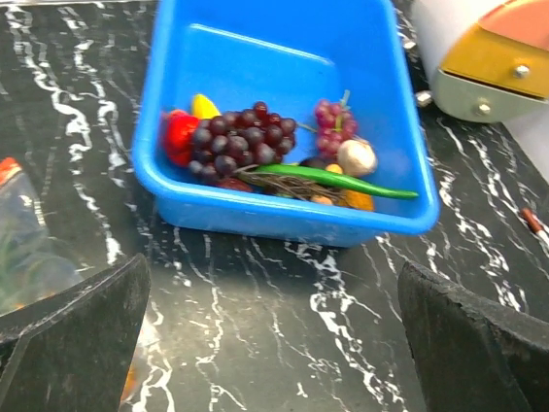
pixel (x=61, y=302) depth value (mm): 101
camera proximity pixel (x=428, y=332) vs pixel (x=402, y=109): pixel (x=428, y=332)
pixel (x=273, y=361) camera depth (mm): 434
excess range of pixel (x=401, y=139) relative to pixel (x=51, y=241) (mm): 83
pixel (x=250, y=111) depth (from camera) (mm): 461
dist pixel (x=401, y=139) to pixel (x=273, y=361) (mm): 292
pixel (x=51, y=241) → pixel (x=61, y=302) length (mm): 357
